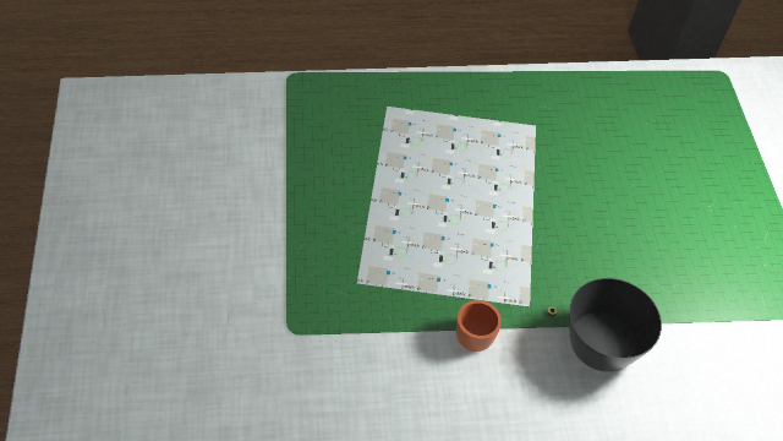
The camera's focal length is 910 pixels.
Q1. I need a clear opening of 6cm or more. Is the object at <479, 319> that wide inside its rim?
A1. No

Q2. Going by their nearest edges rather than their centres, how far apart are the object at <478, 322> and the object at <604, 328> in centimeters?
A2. 8cm

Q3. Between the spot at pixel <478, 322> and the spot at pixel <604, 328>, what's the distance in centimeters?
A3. 15cm

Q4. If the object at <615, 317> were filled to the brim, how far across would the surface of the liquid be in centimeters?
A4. 10cm

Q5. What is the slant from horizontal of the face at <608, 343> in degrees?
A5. 0 degrees

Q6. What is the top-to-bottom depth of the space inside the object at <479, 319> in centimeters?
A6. 3cm

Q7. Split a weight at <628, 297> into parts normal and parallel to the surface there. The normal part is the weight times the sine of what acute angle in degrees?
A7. 12 degrees

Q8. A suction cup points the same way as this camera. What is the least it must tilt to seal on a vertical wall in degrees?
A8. 53 degrees

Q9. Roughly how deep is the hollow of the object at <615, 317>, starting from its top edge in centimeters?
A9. 5cm

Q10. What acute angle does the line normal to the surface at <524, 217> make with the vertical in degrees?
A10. 0 degrees

